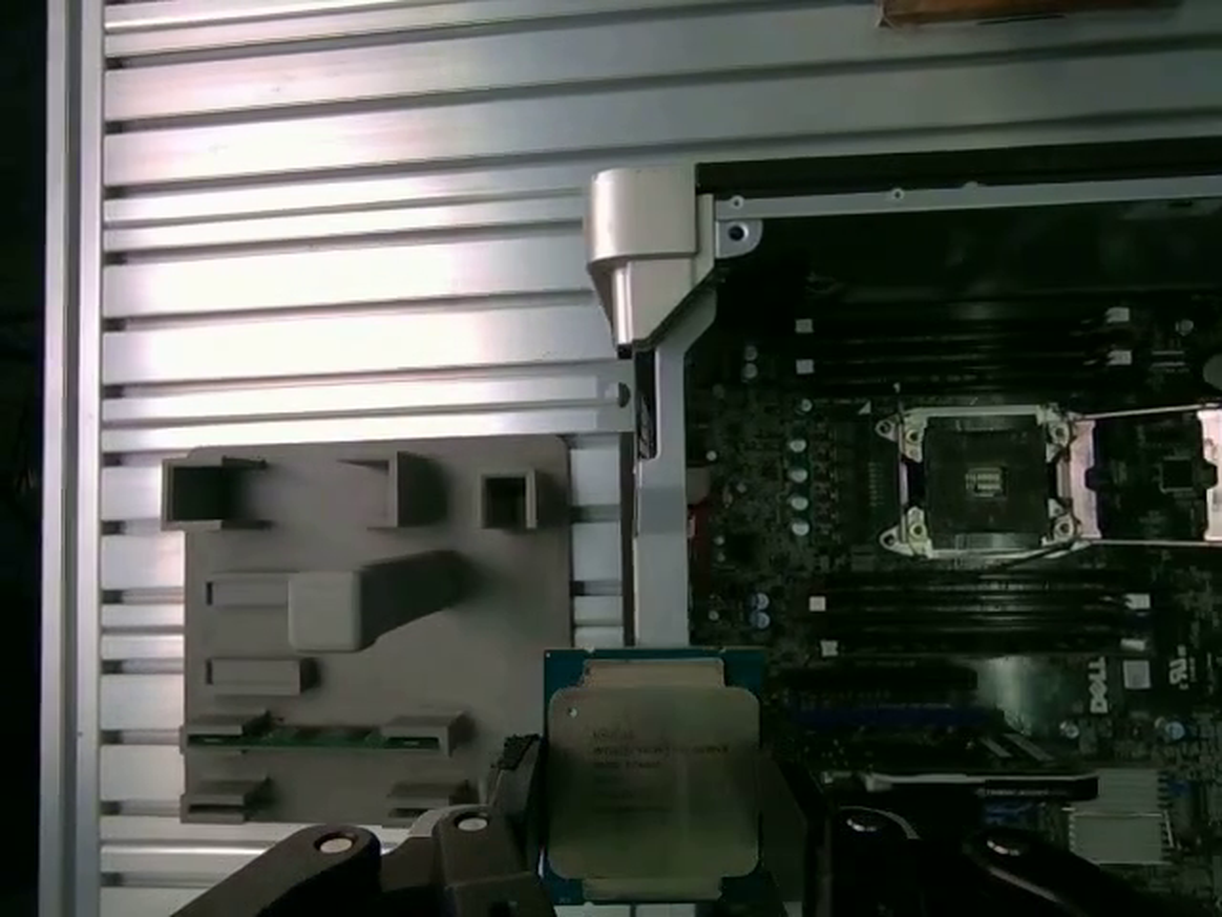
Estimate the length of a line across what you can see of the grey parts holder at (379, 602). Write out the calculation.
Real span ~ 21.6 cm
Edge pixels: (188, 640), (570, 626)
Span in the image = sqrt((570 - 188)**2 + (640 - 626)**2) = 382 px
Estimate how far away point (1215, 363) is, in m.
0.361
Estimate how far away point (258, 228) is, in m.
0.436
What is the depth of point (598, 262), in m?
0.249
